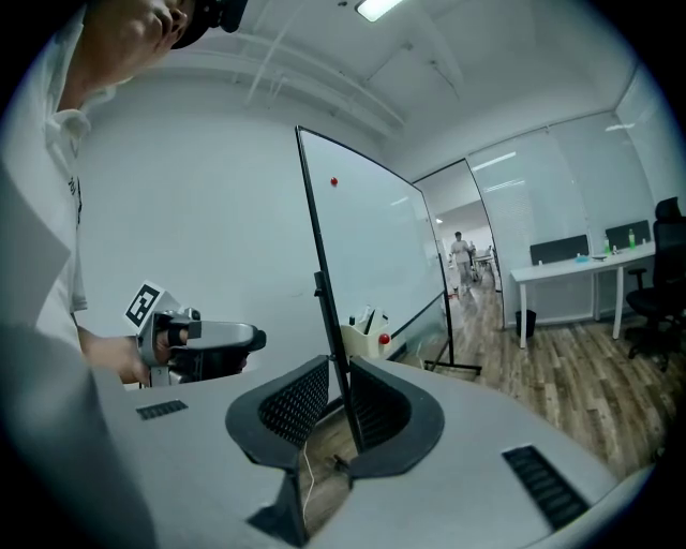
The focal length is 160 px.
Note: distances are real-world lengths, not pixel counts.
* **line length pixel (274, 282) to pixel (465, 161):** 2.619 metres
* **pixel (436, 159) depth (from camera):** 1.775 metres
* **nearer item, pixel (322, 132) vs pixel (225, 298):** pixel (225, 298)
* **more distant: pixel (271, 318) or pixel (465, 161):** pixel (465, 161)
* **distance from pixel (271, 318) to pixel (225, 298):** 0.328 metres
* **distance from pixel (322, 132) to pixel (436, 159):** 1.563 metres
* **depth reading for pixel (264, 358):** 0.957 metres
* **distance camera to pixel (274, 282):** 1.081 metres
